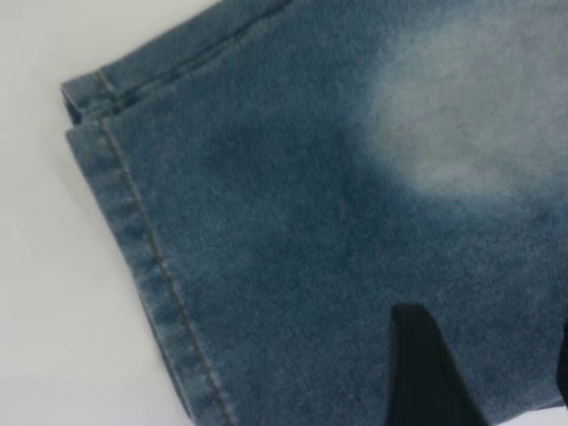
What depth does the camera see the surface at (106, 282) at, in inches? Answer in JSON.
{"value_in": 9.3}
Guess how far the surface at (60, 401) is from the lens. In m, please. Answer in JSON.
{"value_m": 0.239}
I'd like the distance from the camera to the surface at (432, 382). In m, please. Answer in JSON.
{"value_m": 0.091}
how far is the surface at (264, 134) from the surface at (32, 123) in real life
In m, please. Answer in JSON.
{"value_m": 0.102}
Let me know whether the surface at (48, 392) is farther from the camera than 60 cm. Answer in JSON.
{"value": false}
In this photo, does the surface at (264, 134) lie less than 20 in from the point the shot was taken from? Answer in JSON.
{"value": true}
